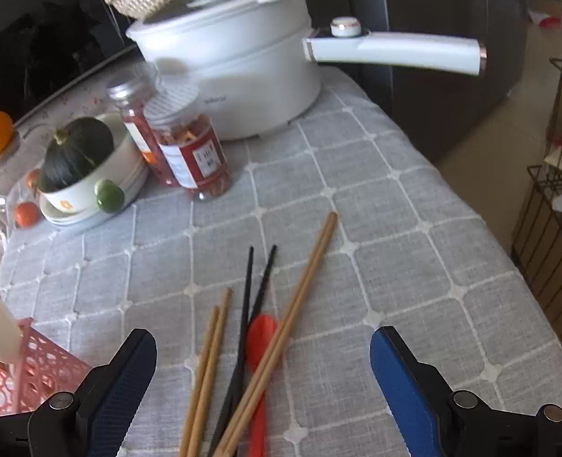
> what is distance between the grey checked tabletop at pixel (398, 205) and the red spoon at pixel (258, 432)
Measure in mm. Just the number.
232
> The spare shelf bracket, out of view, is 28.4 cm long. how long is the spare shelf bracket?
The spare shelf bracket is 28.4 cm long.
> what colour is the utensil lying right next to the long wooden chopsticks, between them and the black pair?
Red
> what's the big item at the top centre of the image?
It's a white cooking pot with a long handle, like a pressure cooker.
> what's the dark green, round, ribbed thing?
It looks like a dark green squash or pumpkin.
